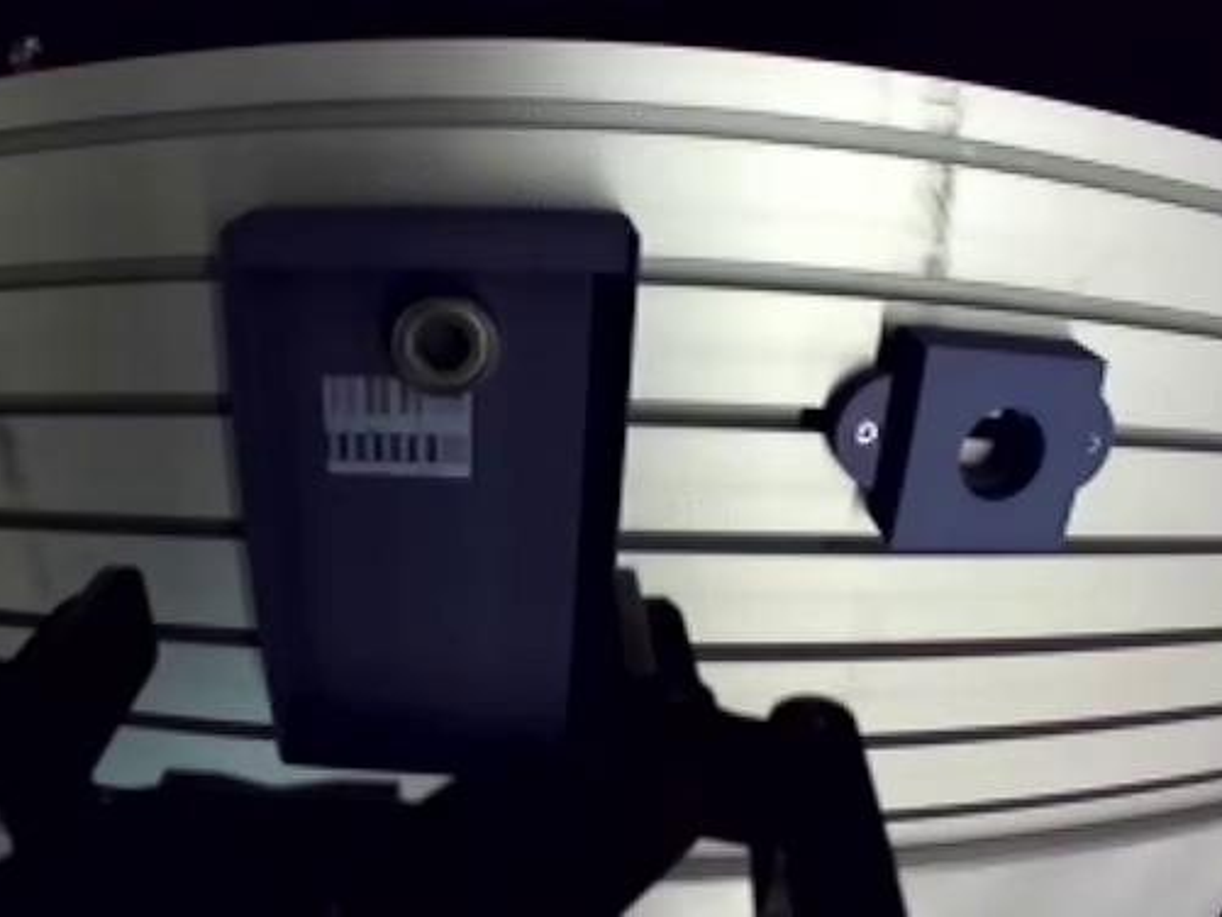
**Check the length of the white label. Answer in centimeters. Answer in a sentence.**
The length of the white label is about 4.9 centimetres.

